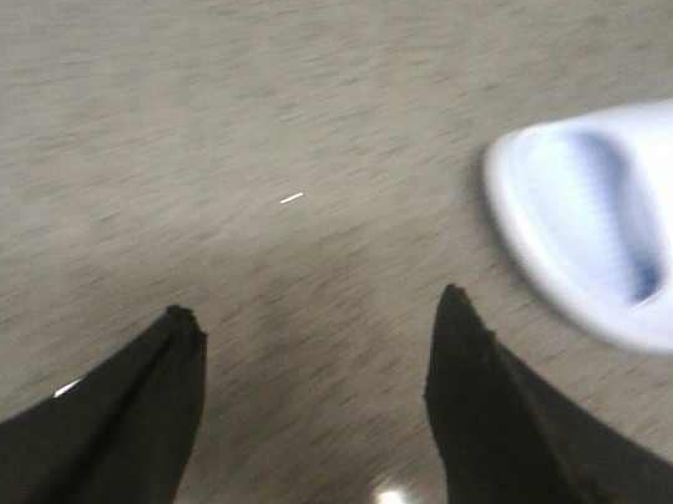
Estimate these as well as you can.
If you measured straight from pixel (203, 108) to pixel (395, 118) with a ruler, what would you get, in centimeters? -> The distance is about 8.2cm.
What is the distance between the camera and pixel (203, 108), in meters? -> Somewhere near 0.252m.
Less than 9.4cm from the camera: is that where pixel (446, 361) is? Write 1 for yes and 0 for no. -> 0
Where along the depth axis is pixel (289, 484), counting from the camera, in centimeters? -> About 21.7cm from the camera.
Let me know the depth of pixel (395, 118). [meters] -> Pixel (395, 118) sits about 0.264m away.
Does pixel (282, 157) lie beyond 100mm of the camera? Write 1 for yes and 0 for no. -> 1
